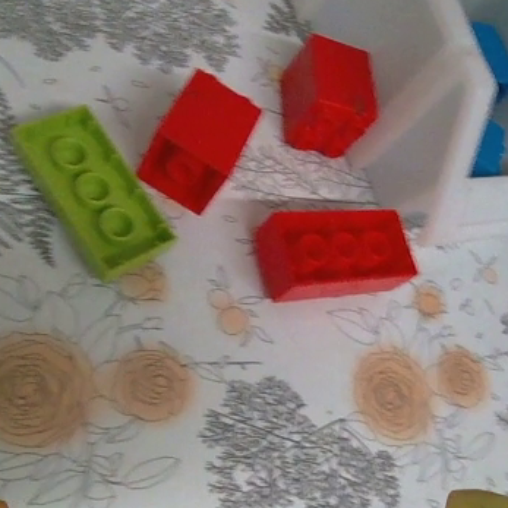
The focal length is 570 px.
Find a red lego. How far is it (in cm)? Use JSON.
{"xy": [204, 132], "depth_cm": 21.1}
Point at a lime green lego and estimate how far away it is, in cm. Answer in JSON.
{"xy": [73, 161], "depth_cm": 21.1}
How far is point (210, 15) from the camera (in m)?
0.278
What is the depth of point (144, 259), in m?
0.207
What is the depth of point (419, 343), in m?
0.259
